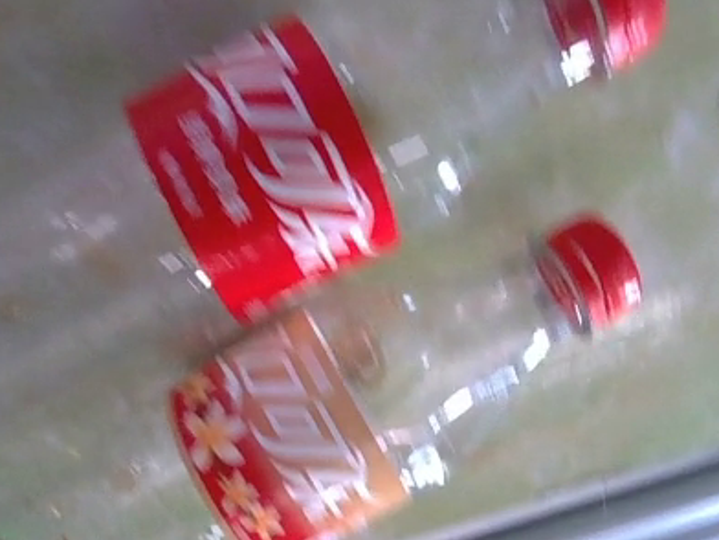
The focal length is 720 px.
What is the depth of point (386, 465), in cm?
18.1
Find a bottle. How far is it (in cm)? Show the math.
Location: (279, 166)
Endpoints: (158, 88), (271, 309)
Apparent size = sqrt((271 - 158)^2 + (309 - 88)^2) = 248 px
Physical size ≈ 5.6 cm
Distance from the camera = focal length * physical size / apparent size = 720 * 5.6 / 248 = 16.3 cm
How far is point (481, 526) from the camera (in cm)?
26.1
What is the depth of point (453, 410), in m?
0.245
